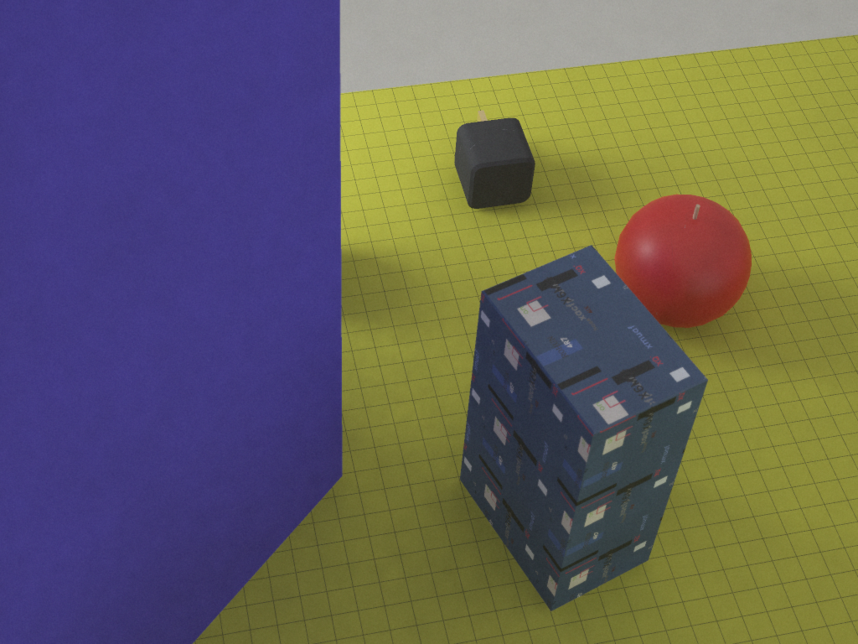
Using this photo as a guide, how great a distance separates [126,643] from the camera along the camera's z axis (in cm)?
64.4

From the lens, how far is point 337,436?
744mm

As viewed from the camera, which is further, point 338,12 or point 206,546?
point 206,546

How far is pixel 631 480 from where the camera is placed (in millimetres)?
665

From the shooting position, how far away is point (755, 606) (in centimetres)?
74.0

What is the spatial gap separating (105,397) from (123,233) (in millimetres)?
74

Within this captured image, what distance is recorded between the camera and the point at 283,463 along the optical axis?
27.53 inches

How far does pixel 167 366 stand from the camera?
551mm

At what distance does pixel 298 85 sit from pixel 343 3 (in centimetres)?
196.9

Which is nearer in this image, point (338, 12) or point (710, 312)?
point (338, 12)

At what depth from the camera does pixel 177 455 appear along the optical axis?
595 mm

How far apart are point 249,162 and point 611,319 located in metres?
0.203

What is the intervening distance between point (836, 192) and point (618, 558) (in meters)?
0.346

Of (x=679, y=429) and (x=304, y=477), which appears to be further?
(x=304, y=477)

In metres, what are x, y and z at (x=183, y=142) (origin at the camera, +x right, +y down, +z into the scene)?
(-0.085, -0.062, 0.484)

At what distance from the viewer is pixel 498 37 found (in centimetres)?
240.3

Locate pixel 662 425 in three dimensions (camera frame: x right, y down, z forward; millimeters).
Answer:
(106, 47, 638)
